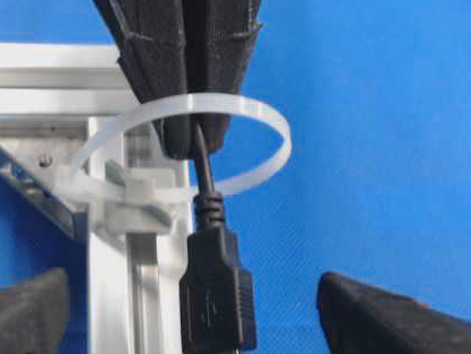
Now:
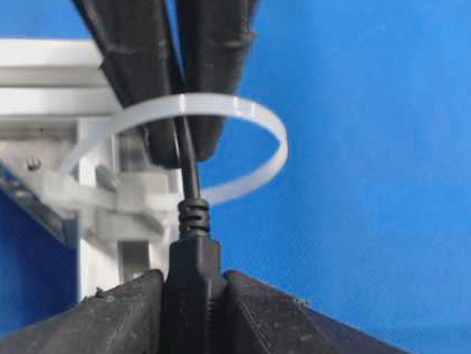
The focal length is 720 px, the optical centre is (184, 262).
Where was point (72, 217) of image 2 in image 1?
[82, 211]
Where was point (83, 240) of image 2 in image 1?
[92, 233]
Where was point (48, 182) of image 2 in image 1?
[59, 175]
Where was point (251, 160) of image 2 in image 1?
[254, 162]
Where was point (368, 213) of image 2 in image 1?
[368, 213]
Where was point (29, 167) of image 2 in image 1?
[41, 164]
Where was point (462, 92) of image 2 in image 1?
[458, 99]
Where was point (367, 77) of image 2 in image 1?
[366, 84]
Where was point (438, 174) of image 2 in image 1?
[436, 177]
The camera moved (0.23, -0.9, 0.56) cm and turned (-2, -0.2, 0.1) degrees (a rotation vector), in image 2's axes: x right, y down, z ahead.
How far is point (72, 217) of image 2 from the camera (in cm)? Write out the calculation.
Match in image 1: (82, 211)
Lens distortion: small
Corrected for the turn = (82, 211) rotated by (2, 0.2, -0.1) degrees = (84, 186)
Shift in y = 186 - 217 = -31 px
Pixels from centre = 186 - 262 = -76 px
Depth = (focal length * move down - pixels from centre * move ahead) / shift = (720 * (-0.9) - (-76) * 0.56) / (-31) = (-648 - (-42.56)) / (-31) = -605.44 / (-31) = 19.5 cm
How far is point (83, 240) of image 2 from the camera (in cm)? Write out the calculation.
Match in image 1: (92, 233)
Lens distortion: small
Corrected for the turn = (92, 233) rotated by (2, 0.2, -0.1) degrees = (94, 208)
Shift in y = 208 - 240 = -32 px
Pixels from centre = 208 - 262 = -54 px
Depth = (focal length * move down - pixels from centre * move ahead) / shift = (720 * (-0.9) - (-54) * 0.56) / (-32) = (-648 - (-30.24)) / (-32) = -617.76 / (-32) = 19.3 cm
